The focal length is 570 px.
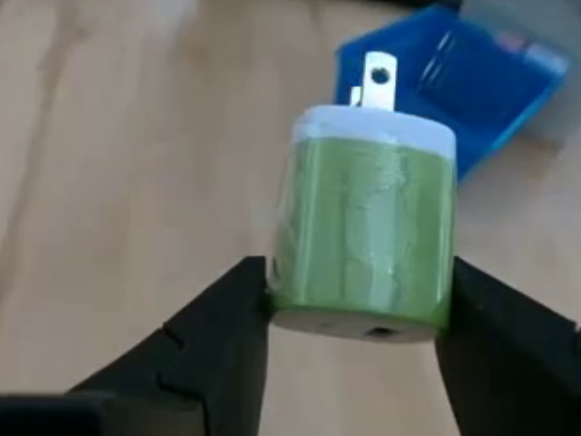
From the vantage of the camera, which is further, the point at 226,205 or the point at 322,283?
the point at 226,205

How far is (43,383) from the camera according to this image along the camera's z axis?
0.705ft

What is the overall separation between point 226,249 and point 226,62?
0.173 meters

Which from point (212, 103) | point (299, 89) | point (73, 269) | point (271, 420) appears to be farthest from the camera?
point (299, 89)

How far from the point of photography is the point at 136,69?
1.198 ft

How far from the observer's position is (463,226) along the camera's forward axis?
0.349 meters

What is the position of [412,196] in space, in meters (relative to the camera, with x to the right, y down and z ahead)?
(0.019, -0.003, 0.091)

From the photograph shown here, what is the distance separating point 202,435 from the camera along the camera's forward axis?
60 millimetres

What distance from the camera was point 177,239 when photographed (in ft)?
0.918

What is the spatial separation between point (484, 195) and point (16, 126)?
28.7 cm

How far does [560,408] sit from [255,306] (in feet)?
0.136

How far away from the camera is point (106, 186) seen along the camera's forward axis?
29.0 cm

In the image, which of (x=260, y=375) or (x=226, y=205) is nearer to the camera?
(x=260, y=375)

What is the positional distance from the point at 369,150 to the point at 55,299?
0.624 feet

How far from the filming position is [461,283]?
9.1 centimetres

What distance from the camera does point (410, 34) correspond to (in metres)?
0.417

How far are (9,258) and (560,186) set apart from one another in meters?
0.361

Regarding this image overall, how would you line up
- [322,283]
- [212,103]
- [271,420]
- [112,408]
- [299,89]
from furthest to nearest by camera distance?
[299,89]
[212,103]
[271,420]
[322,283]
[112,408]

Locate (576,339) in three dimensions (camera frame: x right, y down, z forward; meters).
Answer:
(0.035, 0.015, 0.071)

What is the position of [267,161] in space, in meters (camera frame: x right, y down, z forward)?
(-0.014, -0.034, 0.339)

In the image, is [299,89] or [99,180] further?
[299,89]

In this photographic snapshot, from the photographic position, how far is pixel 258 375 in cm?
9.0
